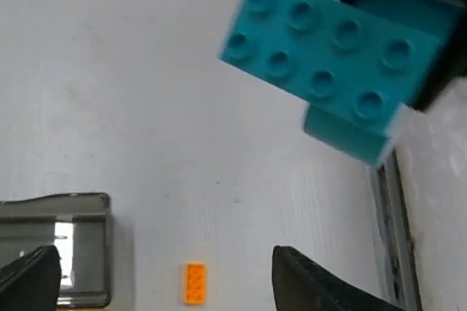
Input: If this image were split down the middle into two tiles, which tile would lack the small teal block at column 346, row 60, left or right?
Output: left
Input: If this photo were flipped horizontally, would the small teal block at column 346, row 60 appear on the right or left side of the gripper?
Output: left
